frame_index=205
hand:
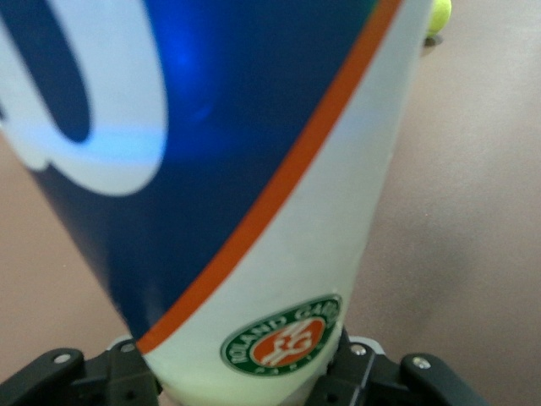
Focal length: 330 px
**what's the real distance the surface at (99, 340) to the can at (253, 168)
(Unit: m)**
Approximately 0.194m

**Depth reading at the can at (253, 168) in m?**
Approximately 0.048m

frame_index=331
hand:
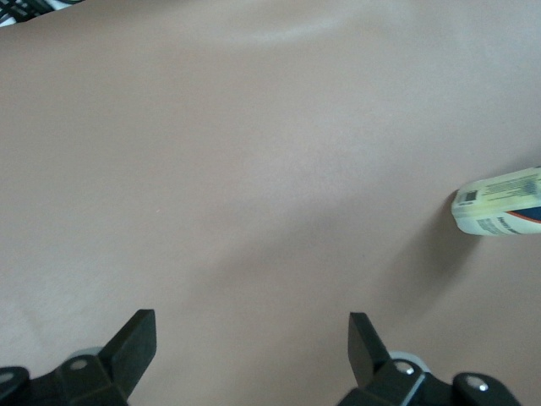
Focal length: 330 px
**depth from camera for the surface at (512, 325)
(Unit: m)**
Approximately 0.445m

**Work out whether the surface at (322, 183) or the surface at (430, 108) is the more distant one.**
The surface at (430, 108)

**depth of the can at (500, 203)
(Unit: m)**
Approximately 0.381m

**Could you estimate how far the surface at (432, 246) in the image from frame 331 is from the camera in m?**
Approximately 0.431m

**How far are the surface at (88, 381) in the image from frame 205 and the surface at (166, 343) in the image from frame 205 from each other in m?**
Approximately 0.051m

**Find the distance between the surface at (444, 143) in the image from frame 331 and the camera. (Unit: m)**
Approximately 0.461m

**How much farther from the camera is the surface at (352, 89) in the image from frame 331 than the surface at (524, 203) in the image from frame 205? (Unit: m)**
0.181m

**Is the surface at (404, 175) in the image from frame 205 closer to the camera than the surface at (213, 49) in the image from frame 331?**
Yes

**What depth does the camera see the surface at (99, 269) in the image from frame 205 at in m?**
Approximately 0.064m

